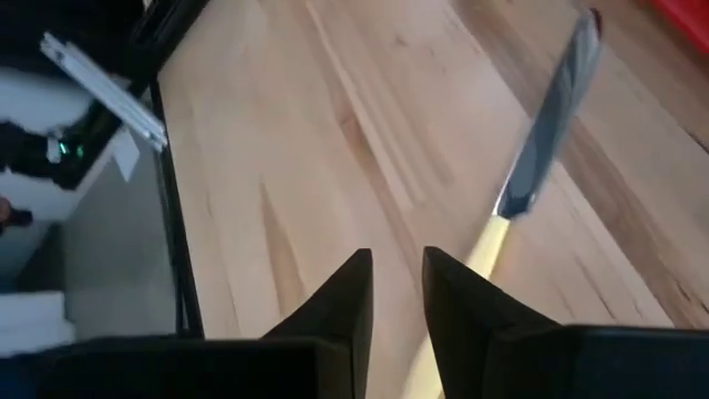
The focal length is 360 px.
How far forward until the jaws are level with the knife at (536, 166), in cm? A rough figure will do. Estimated 8 centimeters.
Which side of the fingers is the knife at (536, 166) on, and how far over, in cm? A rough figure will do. It comes to 8 centimeters right.
